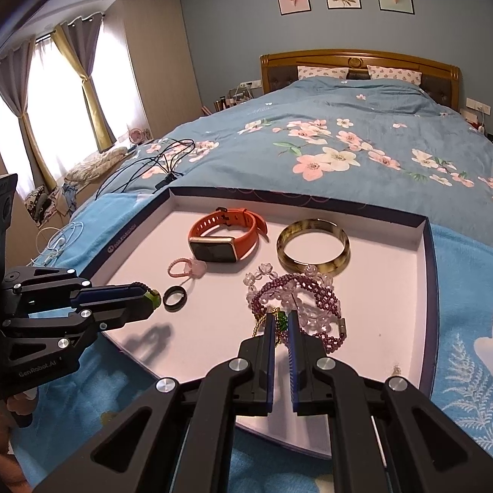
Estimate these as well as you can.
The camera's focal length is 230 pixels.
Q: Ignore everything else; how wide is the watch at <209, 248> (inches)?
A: 2.7 inches
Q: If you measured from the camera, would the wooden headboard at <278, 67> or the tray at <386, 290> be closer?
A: The tray
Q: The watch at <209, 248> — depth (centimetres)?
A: 19.1 centimetres
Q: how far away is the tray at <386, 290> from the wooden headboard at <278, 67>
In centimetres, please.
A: 232.2 centimetres
